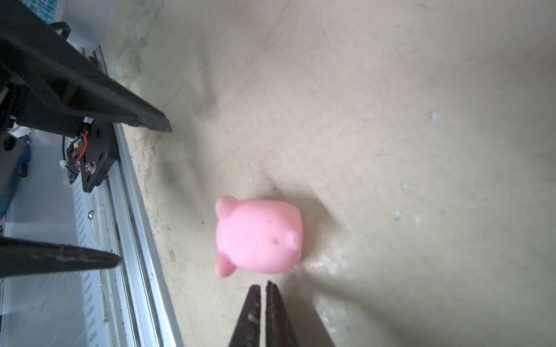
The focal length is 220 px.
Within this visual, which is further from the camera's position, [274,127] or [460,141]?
[274,127]

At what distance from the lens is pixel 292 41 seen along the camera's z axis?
0.405 ft

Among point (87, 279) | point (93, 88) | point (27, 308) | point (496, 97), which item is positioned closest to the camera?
point (496, 97)

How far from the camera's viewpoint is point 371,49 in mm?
100

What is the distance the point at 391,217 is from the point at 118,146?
0.27 meters

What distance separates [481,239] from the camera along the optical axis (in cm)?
7.4

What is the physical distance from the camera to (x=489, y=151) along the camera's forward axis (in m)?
0.08

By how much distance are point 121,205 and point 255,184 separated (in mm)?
170

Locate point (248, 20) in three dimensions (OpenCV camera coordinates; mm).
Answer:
(-20, -96, 146)

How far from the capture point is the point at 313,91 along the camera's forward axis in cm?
11.2

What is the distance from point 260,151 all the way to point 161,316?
0.14 meters

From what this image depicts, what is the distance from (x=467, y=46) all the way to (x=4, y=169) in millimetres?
224

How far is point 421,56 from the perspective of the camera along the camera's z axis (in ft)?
0.29

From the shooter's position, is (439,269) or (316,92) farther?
(316,92)

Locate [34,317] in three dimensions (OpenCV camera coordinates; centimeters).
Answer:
(-34.9, 19.3, 29.0)

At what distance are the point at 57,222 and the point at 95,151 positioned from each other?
0.15 m

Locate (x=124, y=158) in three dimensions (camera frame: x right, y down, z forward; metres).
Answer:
(-0.162, -0.015, 0.220)

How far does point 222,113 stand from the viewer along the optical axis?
14.6 cm

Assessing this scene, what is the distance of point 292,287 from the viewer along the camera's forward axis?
103mm

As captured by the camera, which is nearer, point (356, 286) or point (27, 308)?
point (356, 286)

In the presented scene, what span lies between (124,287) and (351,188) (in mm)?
209

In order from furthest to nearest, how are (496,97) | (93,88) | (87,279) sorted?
(87,279), (93,88), (496,97)

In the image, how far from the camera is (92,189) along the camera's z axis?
0.24m
